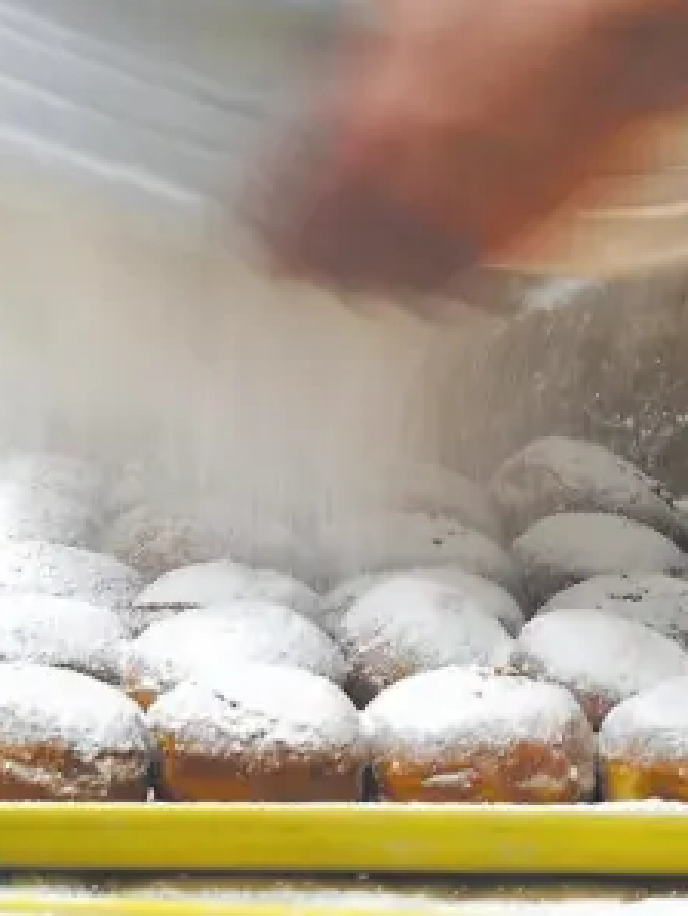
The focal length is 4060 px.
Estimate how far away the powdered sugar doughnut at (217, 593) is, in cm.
170.0
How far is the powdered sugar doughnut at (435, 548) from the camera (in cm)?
176.8
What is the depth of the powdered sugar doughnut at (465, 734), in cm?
155.3
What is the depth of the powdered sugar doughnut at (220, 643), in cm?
162.5
